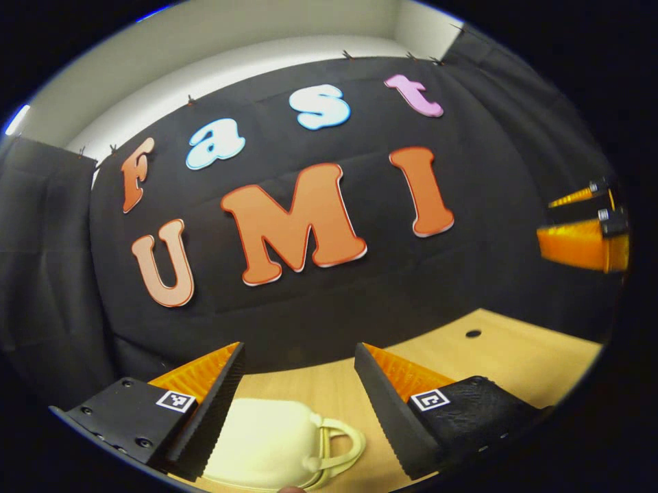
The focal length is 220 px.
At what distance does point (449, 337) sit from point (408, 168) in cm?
64.7

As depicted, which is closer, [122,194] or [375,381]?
[375,381]

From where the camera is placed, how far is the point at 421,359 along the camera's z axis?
0.552m

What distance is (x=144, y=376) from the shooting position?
562 mm

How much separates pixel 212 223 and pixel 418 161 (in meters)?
0.712

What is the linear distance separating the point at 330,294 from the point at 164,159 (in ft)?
2.826

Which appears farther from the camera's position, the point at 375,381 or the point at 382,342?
the point at 382,342

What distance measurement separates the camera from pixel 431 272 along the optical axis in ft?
2.135

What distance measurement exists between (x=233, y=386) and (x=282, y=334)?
625mm

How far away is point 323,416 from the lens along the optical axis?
15.92 inches

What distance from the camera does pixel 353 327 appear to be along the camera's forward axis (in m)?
0.674

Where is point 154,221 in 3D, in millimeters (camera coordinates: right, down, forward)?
(-653, -114, 633)

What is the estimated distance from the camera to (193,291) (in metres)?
0.631

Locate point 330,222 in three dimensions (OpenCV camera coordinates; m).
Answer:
(0.006, -0.080, 0.652)

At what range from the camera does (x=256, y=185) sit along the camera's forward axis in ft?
2.089

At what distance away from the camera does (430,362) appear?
0.521 meters
